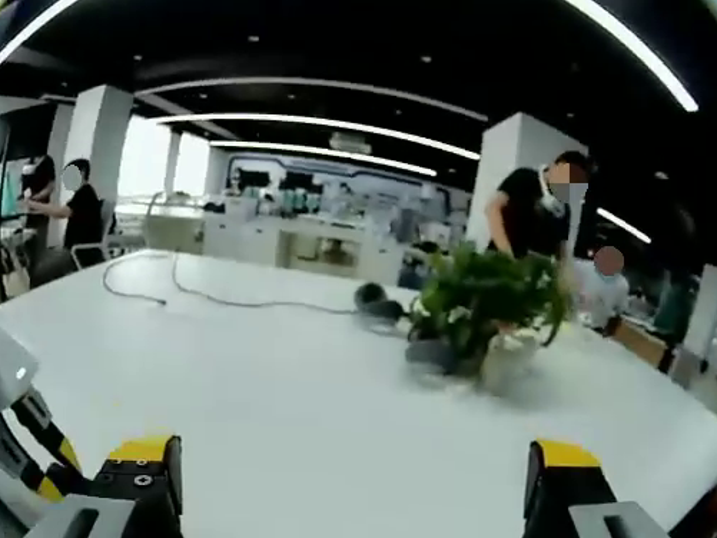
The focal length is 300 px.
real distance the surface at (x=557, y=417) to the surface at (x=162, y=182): 19.4 feet
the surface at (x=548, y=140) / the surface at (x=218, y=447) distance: 11.3 feet
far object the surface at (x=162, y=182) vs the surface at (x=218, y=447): The surface at (x=162, y=182)
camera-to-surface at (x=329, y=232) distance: 9.4 feet
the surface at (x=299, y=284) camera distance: 3.4 feet
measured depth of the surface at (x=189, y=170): 15.9 feet
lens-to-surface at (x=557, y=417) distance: 1.5 feet
